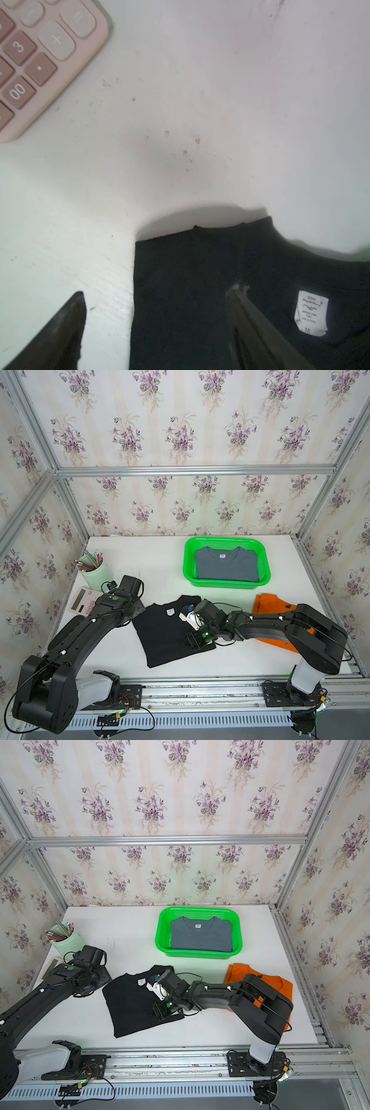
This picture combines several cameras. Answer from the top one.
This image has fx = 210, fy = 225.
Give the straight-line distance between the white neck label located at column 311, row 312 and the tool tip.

18.7 cm from the fingertips.

